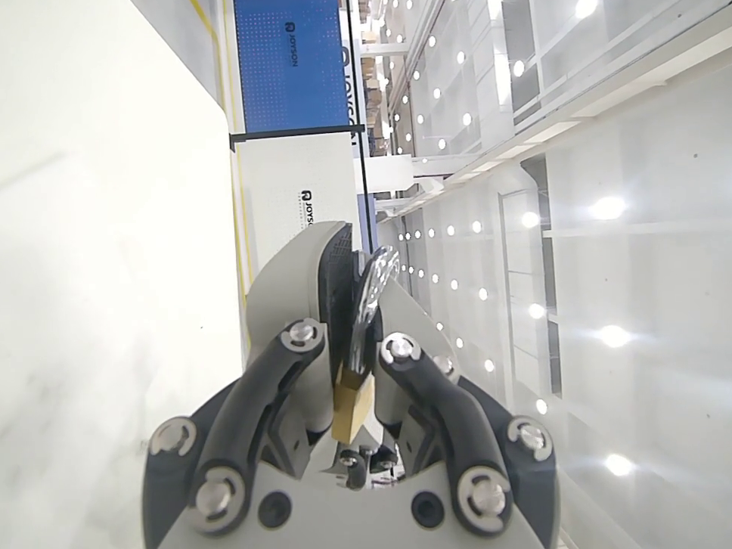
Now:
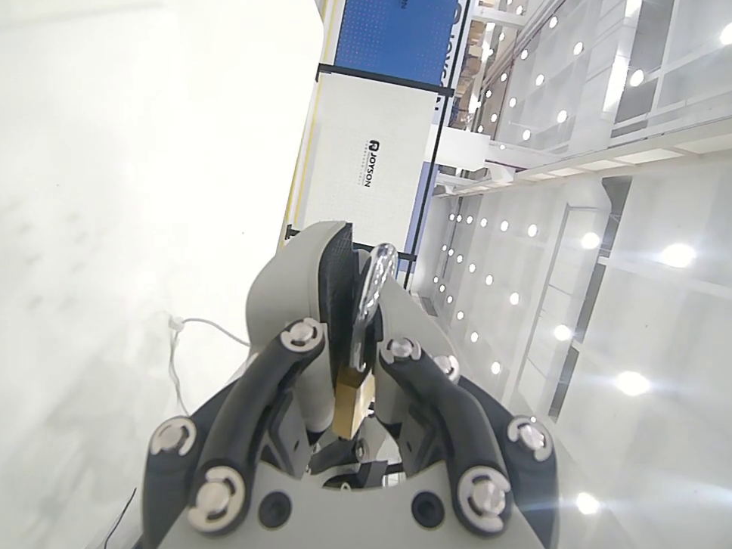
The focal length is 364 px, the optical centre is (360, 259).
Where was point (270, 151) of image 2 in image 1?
[206, 240]
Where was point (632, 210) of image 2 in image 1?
[555, 182]
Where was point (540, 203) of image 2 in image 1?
[475, 200]
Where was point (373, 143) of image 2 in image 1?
[305, 193]
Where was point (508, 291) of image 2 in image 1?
[475, 289]
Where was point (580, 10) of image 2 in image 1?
[452, 25]
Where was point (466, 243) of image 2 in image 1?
[422, 257]
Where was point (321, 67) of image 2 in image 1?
[233, 138]
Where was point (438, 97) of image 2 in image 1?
[352, 134]
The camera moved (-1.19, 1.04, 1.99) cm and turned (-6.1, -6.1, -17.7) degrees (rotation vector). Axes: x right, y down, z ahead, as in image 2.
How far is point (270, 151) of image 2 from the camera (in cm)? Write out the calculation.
Same point in image 1: (206, 240)
Lens distortion: small
Without the rotation = (206, 240) rotated by (6.1, 6.1, 17.7) degrees = (266, 163)
Parallax in y = 163 - 151 = 12 px
Pixels from centre = 163 - 259 = -96 px
Depth = (focal length * move down - pixels from centre * move ahead) / parallax = (364 * 1.04 - (-96) * 1.99) / 12 = (378.56 - (-191.04)) / 12 = 569.6 / 12 = 47.5 cm
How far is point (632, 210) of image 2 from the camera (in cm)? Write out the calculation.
Same point in image 1: (555, 182)
Lens distortion: too large to triangulate
Estimated depth: about 614.7 cm
